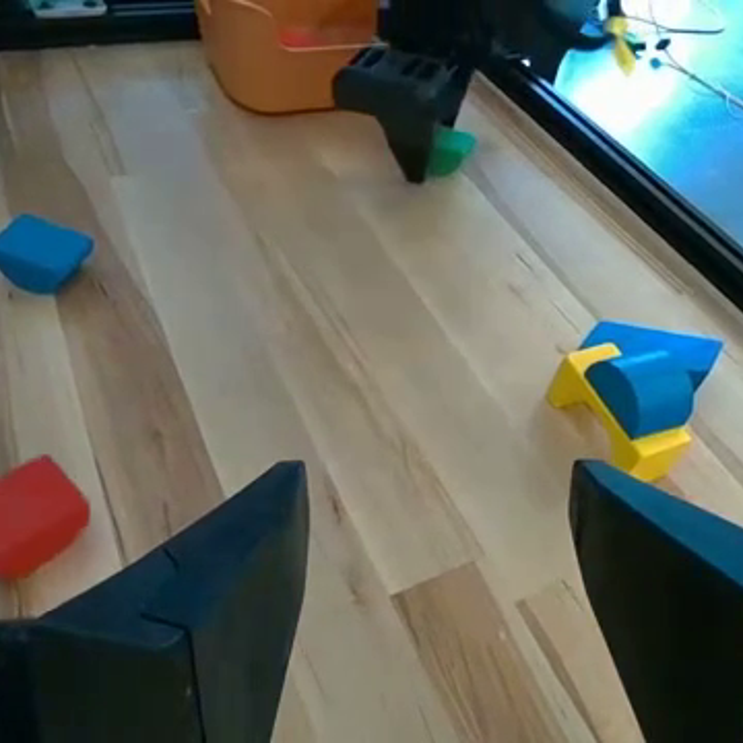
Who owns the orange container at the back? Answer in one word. Unknown
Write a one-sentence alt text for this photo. Colorful toy blocks lie scattered on a tabletop, seen from between the dark jaws of a gripper.
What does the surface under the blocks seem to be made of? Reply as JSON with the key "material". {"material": "wood"}
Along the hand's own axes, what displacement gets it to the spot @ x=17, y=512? Left: 13.9 centimetres / down: 7.2 centimetres / forward: 10.5 centimetres
